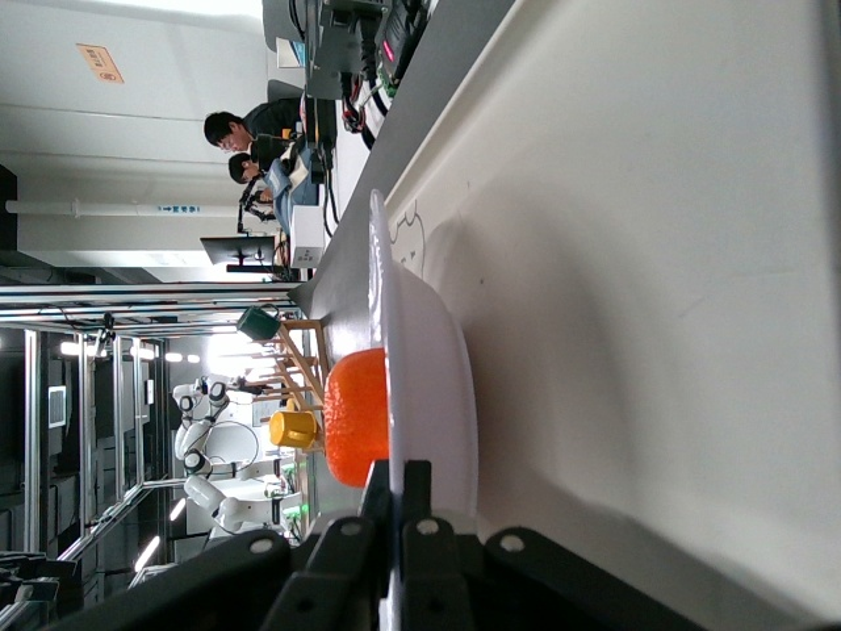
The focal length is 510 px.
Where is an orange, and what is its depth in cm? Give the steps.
Position in the image: (358, 416)
Edge pixels: (356, 352), (356, 487)
Size in pixels = 487 - 352 = 135 px
True size ~ 5.8 cm
Distance = focal length * true size / size in pixels = 510 * 5.8 / 135 = 21.9 cm
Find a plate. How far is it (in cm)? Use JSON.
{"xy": [432, 381], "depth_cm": 17.0}
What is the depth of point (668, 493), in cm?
11.8
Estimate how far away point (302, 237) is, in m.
1.108
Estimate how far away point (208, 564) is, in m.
0.104
